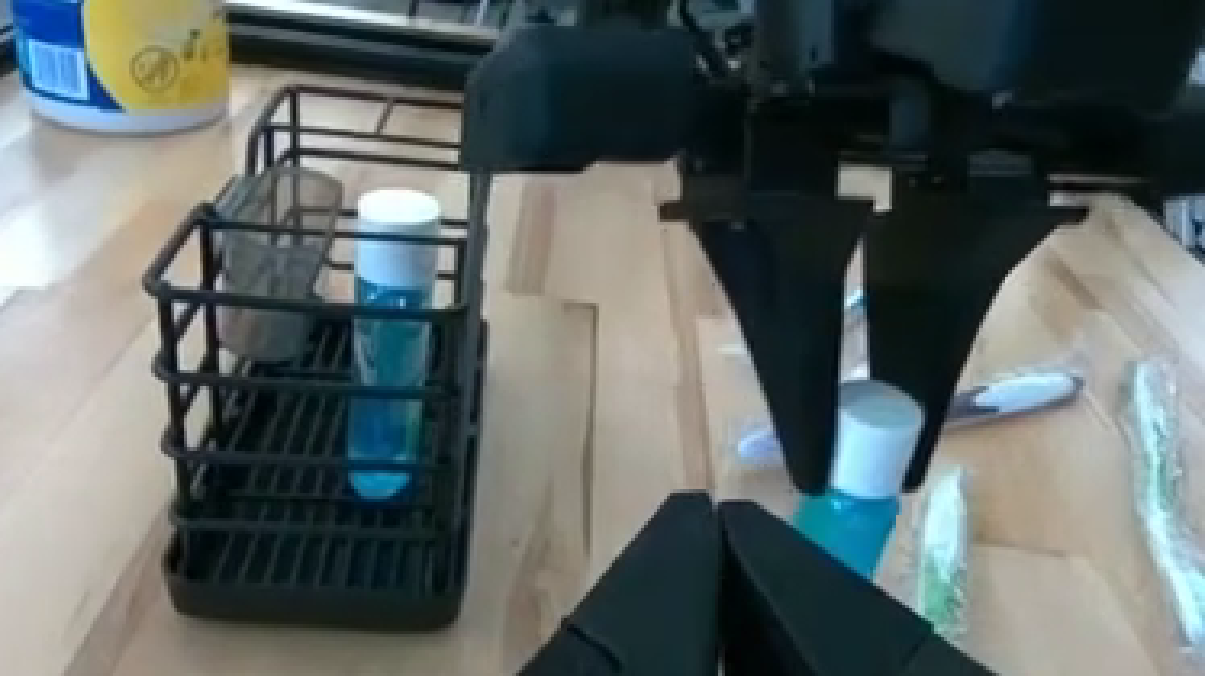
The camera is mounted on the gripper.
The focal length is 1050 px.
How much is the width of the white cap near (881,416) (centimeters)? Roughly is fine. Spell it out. two centimetres
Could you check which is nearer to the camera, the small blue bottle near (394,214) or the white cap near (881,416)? the white cap
